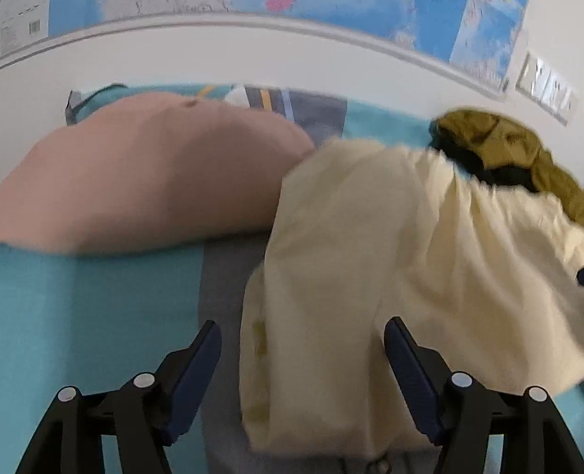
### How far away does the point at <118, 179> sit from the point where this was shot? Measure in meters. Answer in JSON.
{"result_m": 0.178}

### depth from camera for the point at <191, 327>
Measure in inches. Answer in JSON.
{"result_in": 6.9}

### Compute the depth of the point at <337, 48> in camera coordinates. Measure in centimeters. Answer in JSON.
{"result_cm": 34.5}

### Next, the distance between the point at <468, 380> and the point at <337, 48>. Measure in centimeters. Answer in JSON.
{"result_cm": 42.3}

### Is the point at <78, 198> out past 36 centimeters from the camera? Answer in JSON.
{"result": false}

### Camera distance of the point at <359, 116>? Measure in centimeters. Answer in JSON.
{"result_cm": 40.5}

